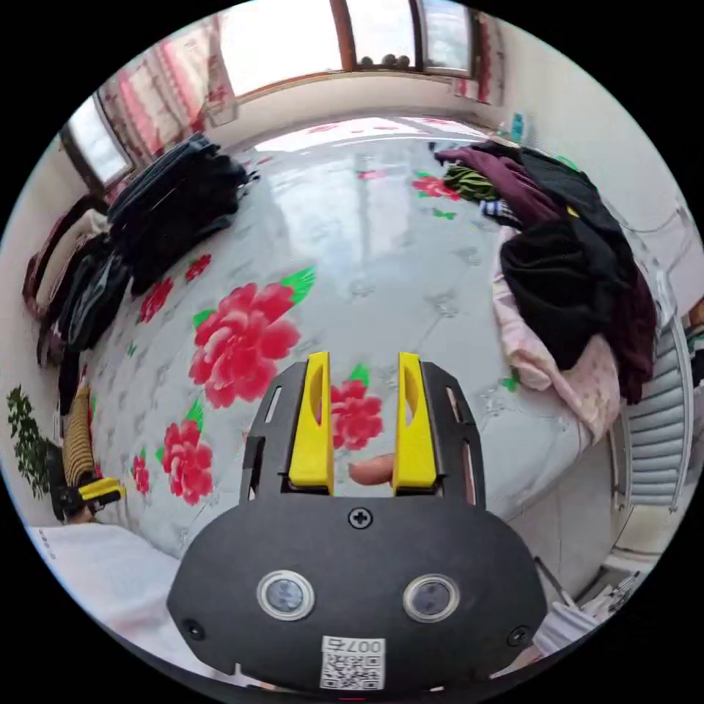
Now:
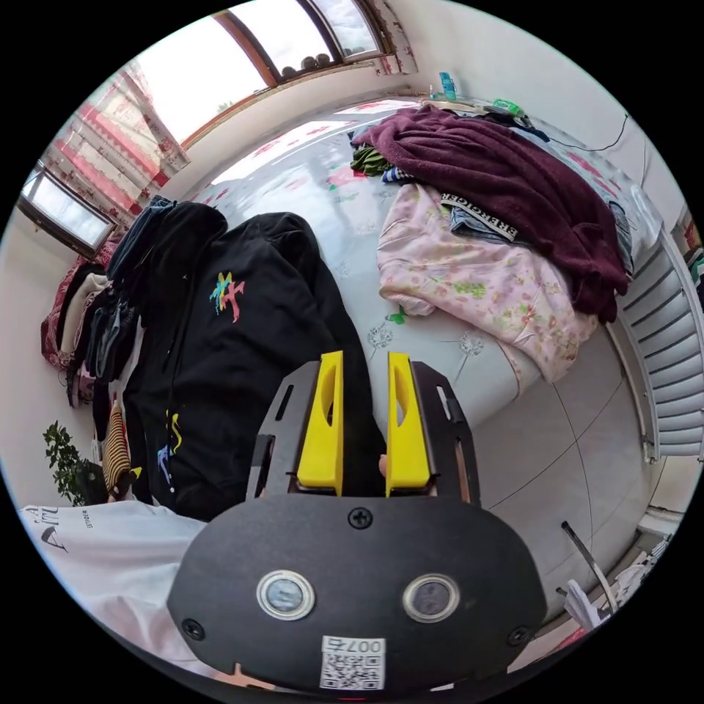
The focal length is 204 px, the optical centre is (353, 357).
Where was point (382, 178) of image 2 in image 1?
[480, 208]
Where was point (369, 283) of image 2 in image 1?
[485, 340]
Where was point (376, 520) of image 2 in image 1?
on the gripper
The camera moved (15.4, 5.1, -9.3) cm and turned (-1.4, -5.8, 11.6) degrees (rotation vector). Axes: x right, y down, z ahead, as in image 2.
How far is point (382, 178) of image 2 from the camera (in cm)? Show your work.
Same point in image 1: (480, 208)
Lens distortion: too large to triangulate
Depth by eye ≈ 35.9 cm
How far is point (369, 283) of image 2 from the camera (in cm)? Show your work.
Same point in image 1: (485, 340)
Lens distortion: too large to triangulate
Depth by eye ≈ 29.9 cm
